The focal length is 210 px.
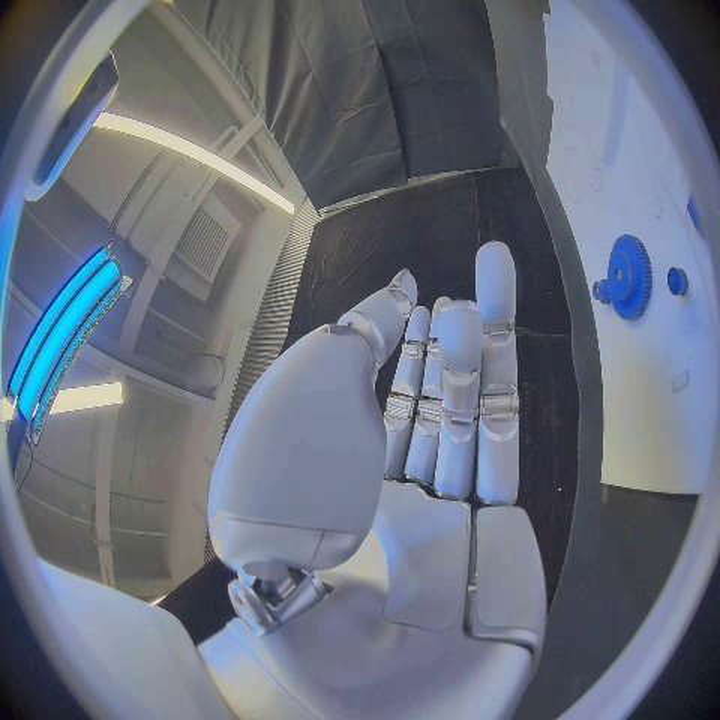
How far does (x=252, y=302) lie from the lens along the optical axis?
136.9 cm

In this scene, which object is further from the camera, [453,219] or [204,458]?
[204,458]

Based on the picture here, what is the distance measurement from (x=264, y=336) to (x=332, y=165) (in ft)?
3.18

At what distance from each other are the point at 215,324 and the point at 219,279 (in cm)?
30.7

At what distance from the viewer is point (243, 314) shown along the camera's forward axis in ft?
4.50

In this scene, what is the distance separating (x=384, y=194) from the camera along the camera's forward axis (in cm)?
113.3

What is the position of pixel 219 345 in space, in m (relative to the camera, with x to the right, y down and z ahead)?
(-1.095, -0.102, 1.321)

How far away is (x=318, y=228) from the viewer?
4.225ft

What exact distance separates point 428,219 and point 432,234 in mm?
102

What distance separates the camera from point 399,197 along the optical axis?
3.510 feet

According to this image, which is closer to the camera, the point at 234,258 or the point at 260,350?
the point at 260,350

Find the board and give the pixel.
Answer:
(636,135)

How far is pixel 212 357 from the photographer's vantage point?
1.31m

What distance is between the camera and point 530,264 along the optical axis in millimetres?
662

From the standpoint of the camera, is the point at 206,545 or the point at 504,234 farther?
the point at 206,545

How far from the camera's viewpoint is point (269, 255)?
1.48 meters

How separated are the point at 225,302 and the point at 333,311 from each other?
1131 mm

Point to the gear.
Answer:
[627,276]

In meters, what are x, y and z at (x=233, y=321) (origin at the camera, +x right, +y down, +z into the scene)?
(-1.013, -0.254, 1.380)
